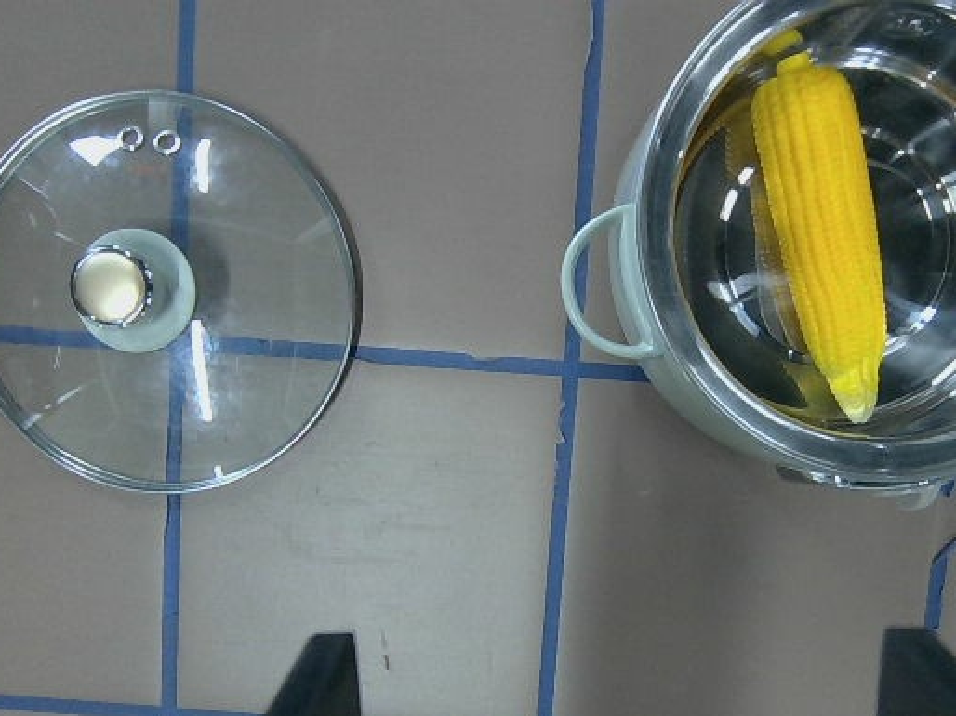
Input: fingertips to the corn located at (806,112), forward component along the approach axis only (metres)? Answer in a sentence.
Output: It's 0.306 meters.
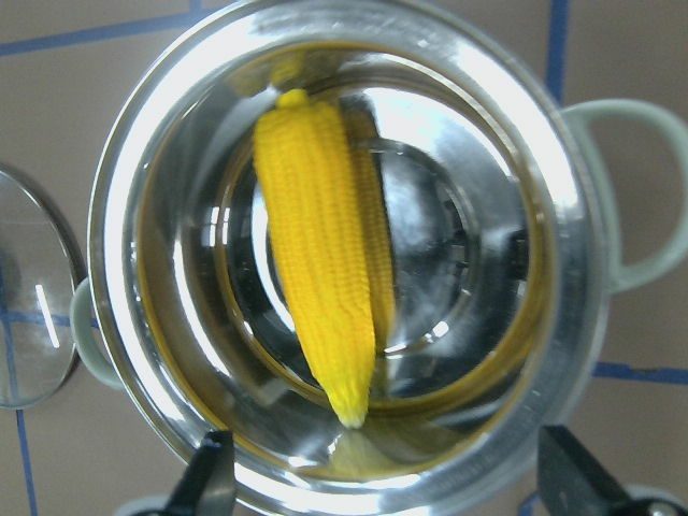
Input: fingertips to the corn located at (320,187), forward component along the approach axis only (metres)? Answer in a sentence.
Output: It's 0.114 meters.
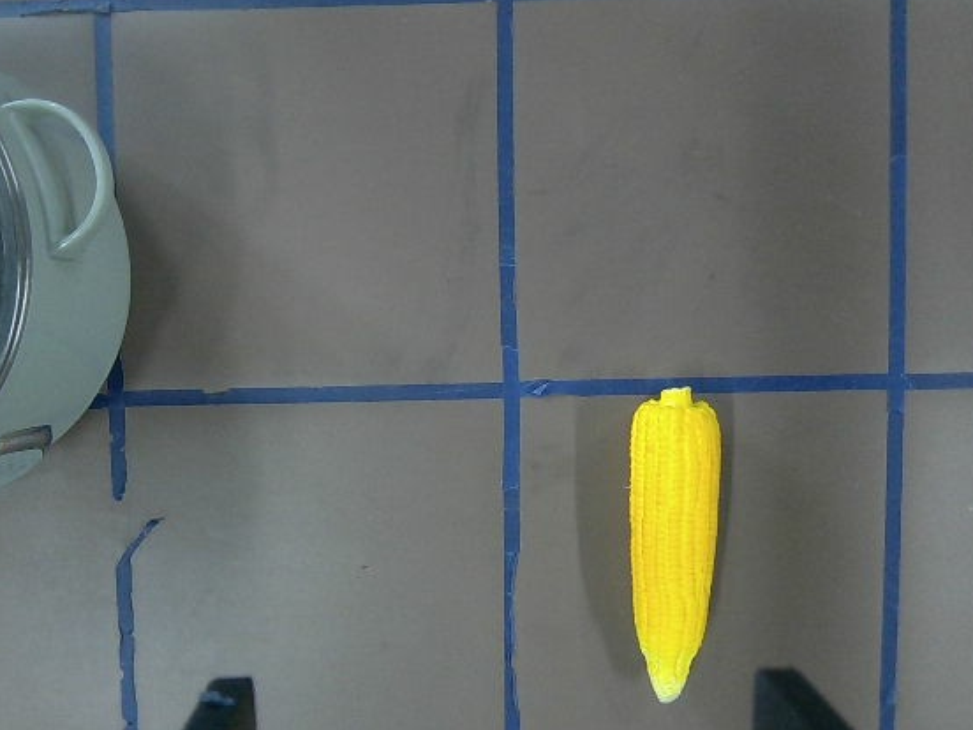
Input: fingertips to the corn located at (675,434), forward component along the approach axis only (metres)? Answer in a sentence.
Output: It's 0.303 meters.
